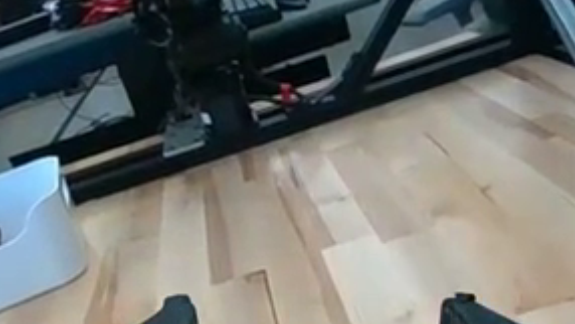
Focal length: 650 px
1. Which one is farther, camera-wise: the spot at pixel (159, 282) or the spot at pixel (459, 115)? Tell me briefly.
I'd go with the spot at pixel (459, 115).
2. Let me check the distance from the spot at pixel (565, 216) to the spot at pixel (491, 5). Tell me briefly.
Straight line: 41.7 centimeters.
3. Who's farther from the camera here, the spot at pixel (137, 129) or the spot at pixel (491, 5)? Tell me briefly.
The spot at pixel (137, 129) sits farther back.
